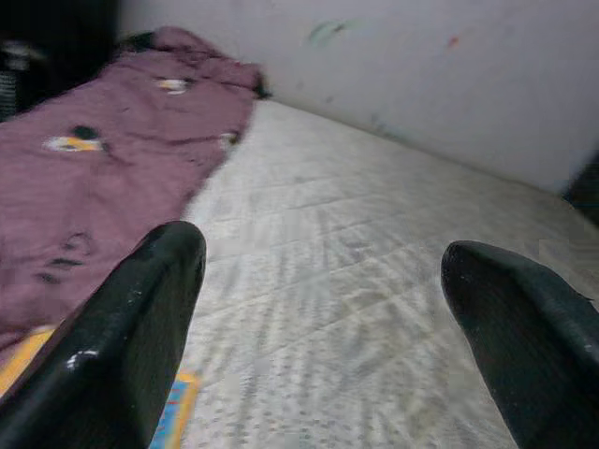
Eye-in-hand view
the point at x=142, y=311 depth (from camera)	2.5 inches
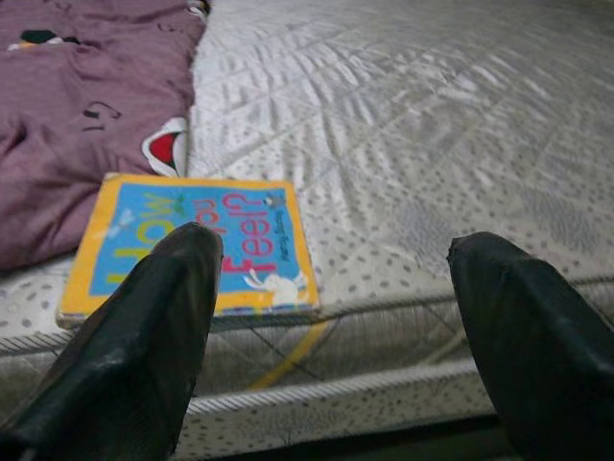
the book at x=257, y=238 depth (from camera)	14.1 inches
